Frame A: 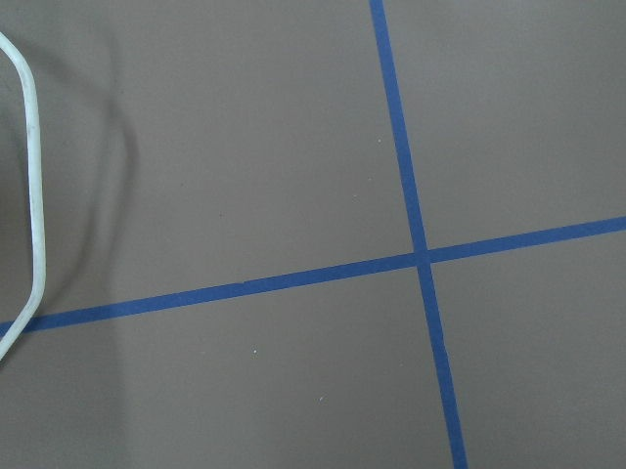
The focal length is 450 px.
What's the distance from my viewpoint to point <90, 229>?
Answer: 12.9 inches
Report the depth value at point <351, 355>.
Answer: 13.0 inches
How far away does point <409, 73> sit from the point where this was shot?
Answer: 13.4 inches
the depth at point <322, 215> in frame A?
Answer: 13.1 inches
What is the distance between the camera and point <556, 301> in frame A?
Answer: 13.2 inches
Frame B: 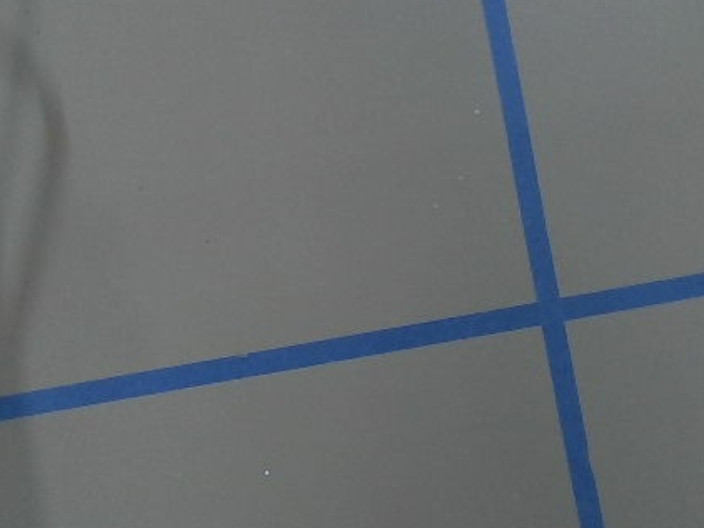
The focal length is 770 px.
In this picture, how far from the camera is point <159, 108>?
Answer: 13.2 inches
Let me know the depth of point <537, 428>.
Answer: 13.0 inches
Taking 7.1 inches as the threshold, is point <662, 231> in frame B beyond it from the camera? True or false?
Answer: true
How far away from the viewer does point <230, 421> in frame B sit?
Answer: 12.9 inches
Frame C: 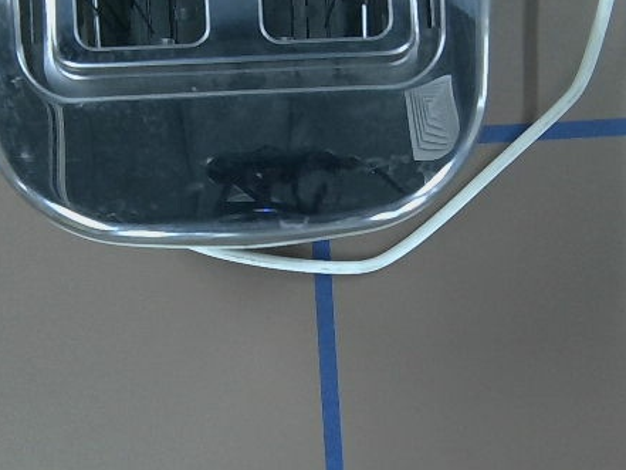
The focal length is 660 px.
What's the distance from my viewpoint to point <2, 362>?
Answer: 14.2 inches
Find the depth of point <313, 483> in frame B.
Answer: 12.9 inches
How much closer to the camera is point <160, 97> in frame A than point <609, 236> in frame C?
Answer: 2.1 inches
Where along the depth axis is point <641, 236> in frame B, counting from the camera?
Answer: 13.2 inches
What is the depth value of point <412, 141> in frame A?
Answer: 13.3 inches
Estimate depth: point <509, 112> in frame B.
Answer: 13.3 inches
